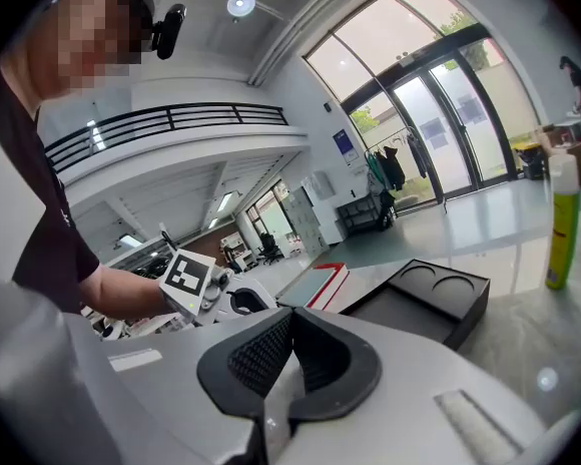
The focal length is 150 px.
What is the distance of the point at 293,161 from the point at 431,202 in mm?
3330

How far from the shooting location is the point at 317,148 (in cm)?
315.3

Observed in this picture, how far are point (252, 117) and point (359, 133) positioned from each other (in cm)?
225.6

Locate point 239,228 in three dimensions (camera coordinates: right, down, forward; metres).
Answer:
(-2.145, -0.149, 6.207)

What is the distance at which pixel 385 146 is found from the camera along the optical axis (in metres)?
2.200

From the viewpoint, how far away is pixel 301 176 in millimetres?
3793

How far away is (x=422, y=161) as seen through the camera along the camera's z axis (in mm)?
1776

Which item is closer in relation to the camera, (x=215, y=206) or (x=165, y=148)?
(x=165, y=148)

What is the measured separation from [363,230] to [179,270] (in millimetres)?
3392

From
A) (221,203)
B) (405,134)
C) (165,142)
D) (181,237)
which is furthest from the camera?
(181,237)

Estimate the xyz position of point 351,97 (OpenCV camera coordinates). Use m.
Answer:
(1.225, -2.767, 2.329)

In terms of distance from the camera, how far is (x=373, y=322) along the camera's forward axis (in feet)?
0.842

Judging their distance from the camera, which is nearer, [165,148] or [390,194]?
[165,148]

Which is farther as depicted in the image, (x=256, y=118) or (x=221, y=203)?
(x=221, y=203)

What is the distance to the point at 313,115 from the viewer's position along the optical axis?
9.312 feet

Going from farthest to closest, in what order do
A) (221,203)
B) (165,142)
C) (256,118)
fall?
(221,203), (256,118), (165,142)

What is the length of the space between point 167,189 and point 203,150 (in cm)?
130.8

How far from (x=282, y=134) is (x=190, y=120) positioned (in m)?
1.784

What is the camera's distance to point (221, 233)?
5732 mm

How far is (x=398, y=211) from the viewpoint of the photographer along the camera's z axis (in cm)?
280.3

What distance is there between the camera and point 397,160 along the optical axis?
2.171 m

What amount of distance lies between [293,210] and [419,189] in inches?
117.99

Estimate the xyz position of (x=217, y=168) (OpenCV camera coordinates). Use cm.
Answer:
(-146.0, -127.4, 272.9)
